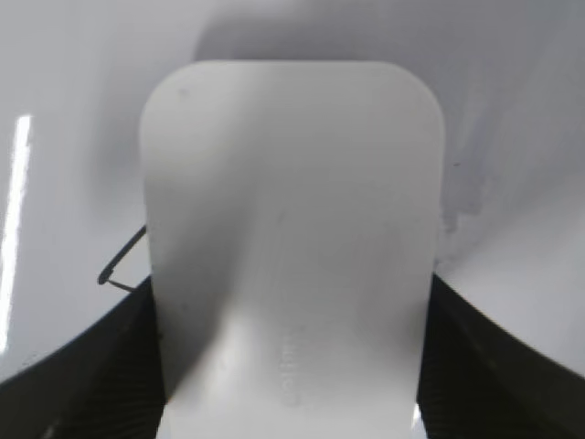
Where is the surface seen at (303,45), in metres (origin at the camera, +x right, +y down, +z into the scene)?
(0.003, -0.047, 0.134)

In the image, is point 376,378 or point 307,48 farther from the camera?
point 307,48

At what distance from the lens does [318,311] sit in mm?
100

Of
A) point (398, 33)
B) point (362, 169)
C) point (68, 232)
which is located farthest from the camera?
point (68, 232)

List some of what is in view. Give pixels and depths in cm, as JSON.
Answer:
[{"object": "eraser", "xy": [293, 229], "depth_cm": 9.6}, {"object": "thin black stroke", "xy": [117, 260], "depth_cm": 16.9}]

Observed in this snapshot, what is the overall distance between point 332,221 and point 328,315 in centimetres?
2.2

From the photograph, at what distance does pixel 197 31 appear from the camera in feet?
0.45

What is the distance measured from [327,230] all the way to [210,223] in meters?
0.03

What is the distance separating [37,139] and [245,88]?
10.4 cm

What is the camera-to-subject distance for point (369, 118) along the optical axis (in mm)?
89

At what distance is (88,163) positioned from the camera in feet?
0.51

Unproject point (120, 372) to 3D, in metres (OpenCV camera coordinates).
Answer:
(-0.030, 0.030, 0.079)

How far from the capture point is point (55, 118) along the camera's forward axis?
15.2cm

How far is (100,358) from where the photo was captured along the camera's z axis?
7.7cm

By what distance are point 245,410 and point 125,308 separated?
0.04 m

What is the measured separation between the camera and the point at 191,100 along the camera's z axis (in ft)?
0.29

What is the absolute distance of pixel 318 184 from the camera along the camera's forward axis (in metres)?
0.09

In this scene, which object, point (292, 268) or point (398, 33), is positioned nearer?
point (292, 268)
